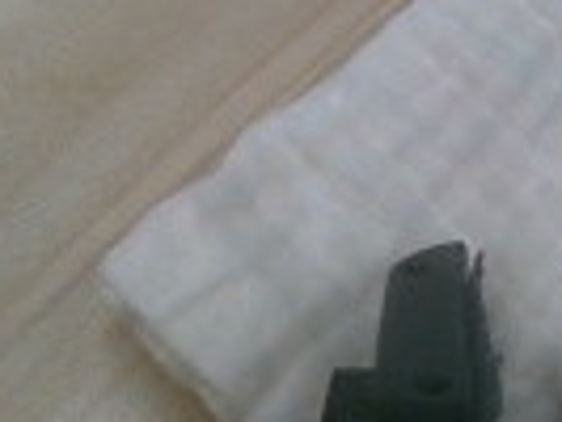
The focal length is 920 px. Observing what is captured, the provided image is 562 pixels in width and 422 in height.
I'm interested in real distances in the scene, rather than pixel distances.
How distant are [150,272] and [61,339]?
0.053ft

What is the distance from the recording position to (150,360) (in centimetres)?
10.4

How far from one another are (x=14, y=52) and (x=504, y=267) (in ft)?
0.259

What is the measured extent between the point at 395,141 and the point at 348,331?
1.10 inches

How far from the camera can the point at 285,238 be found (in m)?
0.099

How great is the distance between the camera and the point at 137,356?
109 millimetres

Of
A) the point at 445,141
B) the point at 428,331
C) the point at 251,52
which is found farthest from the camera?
the point at 251,52

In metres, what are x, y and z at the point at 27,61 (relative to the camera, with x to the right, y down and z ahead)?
(-0.035, -0.021, 0.140)

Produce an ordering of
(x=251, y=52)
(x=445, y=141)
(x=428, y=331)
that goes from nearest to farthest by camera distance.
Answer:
1. (x=428, y=331)
2. (x=445, y=141)
3. (x=251, y=52)

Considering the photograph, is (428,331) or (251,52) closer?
(428,331)

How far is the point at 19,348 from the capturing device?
4.48 inches

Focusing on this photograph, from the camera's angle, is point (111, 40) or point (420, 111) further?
point (111, 40)

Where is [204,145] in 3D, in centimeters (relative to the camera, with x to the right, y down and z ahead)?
(-1.0, -0.9, 13.1)

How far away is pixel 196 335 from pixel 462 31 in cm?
6.2

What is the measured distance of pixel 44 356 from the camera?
11.3cm

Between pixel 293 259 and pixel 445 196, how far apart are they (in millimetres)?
21

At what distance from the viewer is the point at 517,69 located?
125 mm

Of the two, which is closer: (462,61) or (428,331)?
(428,331)

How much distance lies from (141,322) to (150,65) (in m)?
0.049

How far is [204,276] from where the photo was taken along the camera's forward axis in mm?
97

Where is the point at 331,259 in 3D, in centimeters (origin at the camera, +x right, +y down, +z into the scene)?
(0.6, 0.5, 9.8)

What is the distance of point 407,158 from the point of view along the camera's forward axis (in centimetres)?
10.9

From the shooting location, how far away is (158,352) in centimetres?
10.0
